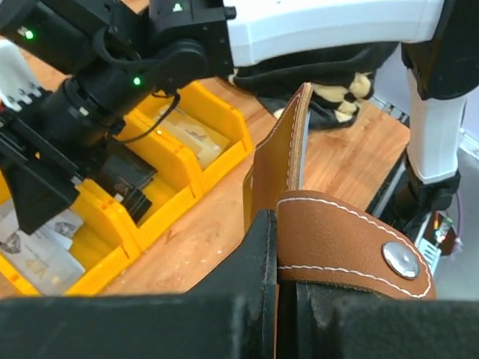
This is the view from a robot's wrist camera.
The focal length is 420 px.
Prompt: Figure out the length of the brown leather near (333, 238). Answer in m.
Response: Around 0.03 m, longest side.

Prompt: Which one is closer up, the yellow plastic three-compartment bin near (110, 240) or the brown leather near (333, 238)?
Response: The brown leather is closer.

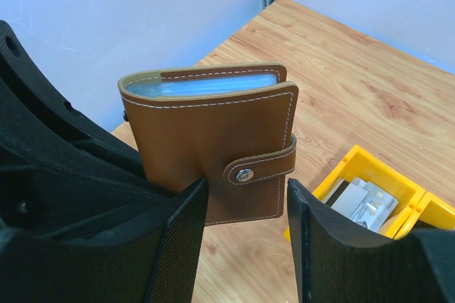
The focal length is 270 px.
Prompt: Which one is closer up, the yellow plastic three-compartment bin near (419, 206) or the brown leather near (210, 136)?
Response: The brown leather is closer.

